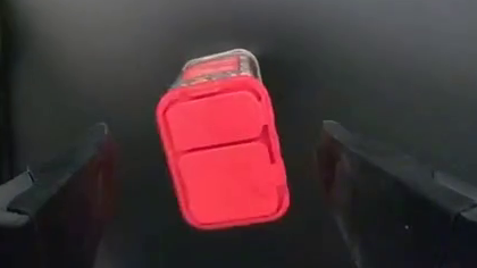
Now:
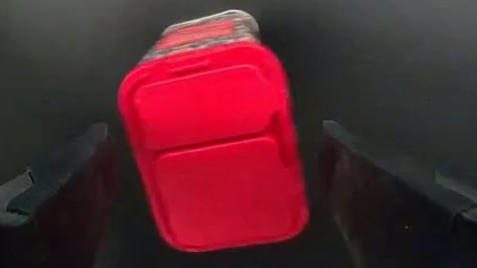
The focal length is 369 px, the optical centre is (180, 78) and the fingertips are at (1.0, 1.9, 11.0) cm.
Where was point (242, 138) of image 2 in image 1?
[241, 143]
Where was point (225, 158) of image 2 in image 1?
[229, 157]
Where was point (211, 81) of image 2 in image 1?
[220, 102]
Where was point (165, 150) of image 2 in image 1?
[188, 151]
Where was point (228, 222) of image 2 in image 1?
[232, 205]
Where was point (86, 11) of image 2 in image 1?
[125, 48]
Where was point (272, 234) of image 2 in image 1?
[264, 215]
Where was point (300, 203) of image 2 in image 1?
[284, 191]
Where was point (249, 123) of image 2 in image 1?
[246, 132]
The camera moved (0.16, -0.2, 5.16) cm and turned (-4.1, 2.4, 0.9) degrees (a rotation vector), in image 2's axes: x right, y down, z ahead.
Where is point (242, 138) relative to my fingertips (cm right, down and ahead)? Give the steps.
In image 1: (241, 143)
Lens distortion: small
Corrected for the turn = (241, 143) rotated by (4.1, -2.4, -0.9) degrees = (225, 115)
Parallax in y = 115 − 138 = -23 px
Pixels from centre = 115 − 78 = 37 px
Depth = (focal length × move down − pixels from centre × move ahead) ÷ parallax = (369 × (-0.2) − 37 × 5.16) ÷ (-23) = (-73.8 − 190.92) ÷ (-23) = -264.72 ÷ (-23) = 11.5 cm
Right of the camera = (x − centre x) × depth ÷ focal length = (242 − 180) × 11.5 ÷ 369 = 1.9 cm
Down from the camera = (y − centre y) × depth ÷ focal length = (138 − 78) × 11.5 ÷ 369 = 1.9 cm
From the fingertips = (right, down, depth) − fingertips = (1.9, 1.9, 11.5) − (1.0, 1.9, 11.0) = (0.9, 0.0, 0.5) cm
Between the fingers? maybe
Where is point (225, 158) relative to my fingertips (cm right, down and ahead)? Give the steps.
In image 1: (229, 157)
Lens distortion: small
Corrected for the turn = (229, 157) rotated by (4.1, -2.4, -0.9) degrees = (214, 129)
Parallax in y = 129 − 158 = -29 px
Pixels from centre = 129 − 78 = 51 px
Depth = (focal length × move down − pixels from centre × move ahead) ÷ parallax = (369 × (-0.2) − 51 × 5.16) ÷ (-29) = (-73.8 − 263.16) ÷ (-29) = -336.96 ÷ (-29) = 11.6 cm
Right of the camera = (x − centre x) × depth ÷ focal length = (225 − 180) × 11.6 ÷ 369 = 1.4 cm
Down from the camera = (y − centre y) × depth ÷ focal length = (158 − 78) × 11.6 ÷ 369 = 2.5 cm
From the fingertips = (right, down, depth) − fingertips = (1.4, 2.5, 11.6) − (1.0, 1.9, 11.0) = (0.4, 0.6, 0.6) cm
Between the fingers? yes
